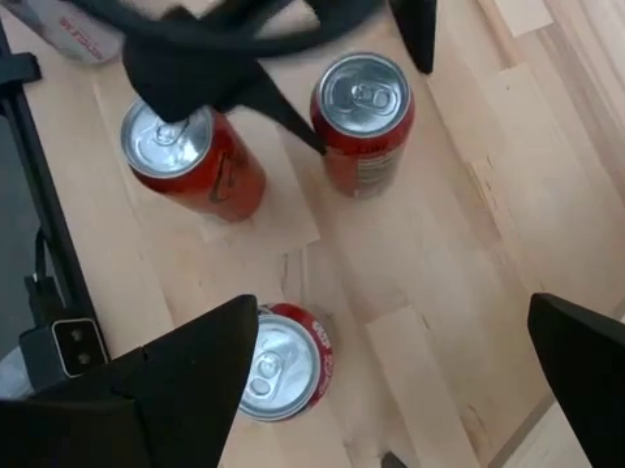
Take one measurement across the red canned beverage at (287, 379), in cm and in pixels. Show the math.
True size ≈ 5.9 cm
Opposite edges: (279, 420), (302, 308)
Apparent size = √((302 - 279)² + (420 - 308)²) = 114 px
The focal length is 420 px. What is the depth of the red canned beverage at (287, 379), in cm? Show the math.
Distance = focal length × true size / apparent size = 420 × 5.9 / 114 = 21.7 cm
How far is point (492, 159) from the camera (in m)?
0.36
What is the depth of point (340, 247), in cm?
35.4
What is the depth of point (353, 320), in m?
0.34
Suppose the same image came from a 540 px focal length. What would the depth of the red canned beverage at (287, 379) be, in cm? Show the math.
Distance = focal length × true size / apparent size = 540 × 5.9 / 114 = 27.9 cm
